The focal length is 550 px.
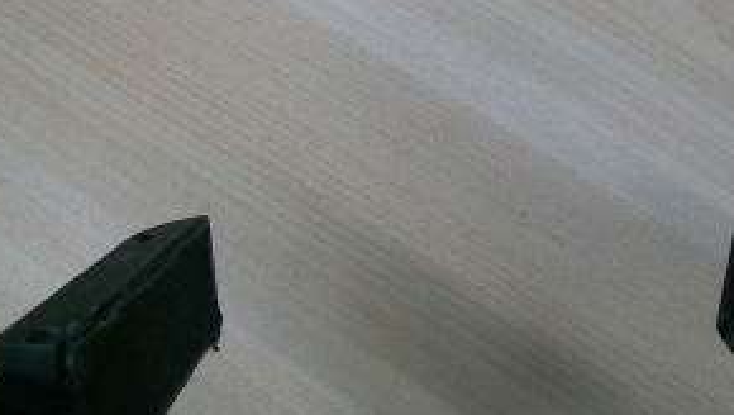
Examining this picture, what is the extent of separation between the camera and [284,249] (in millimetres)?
141

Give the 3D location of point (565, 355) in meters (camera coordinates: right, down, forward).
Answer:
(0.048, 0.036, 0.128)

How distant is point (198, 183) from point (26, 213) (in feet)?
0.15

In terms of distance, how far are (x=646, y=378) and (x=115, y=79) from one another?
0.16m

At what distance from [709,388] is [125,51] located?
0.568 feet

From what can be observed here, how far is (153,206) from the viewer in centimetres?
14.7

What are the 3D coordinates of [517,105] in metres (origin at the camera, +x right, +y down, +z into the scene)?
(0.040, -0.027, 0.141)

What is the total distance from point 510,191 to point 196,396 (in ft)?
0.30

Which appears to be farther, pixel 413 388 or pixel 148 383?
pixel 413 388

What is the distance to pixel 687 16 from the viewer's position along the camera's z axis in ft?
0.46

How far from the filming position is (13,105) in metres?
0.16

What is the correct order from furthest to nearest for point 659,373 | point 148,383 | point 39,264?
point 39,264 > point 659,373 > point 148,383

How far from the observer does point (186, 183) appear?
147 millimetres

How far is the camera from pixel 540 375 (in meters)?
0.13

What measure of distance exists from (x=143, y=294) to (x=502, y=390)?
0.290ft

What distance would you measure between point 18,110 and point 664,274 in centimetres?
17.4

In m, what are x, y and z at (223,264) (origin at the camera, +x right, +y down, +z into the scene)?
(-0.035, 0.014, 0.142)

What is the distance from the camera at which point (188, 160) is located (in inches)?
5.84

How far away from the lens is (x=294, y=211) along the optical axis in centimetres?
14.3

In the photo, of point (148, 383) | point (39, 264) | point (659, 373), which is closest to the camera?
point (148, 383)

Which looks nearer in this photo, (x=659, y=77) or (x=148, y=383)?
(x=148, y=383)

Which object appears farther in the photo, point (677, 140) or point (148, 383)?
point (677, 140)

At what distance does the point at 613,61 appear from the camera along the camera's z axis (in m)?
0.14
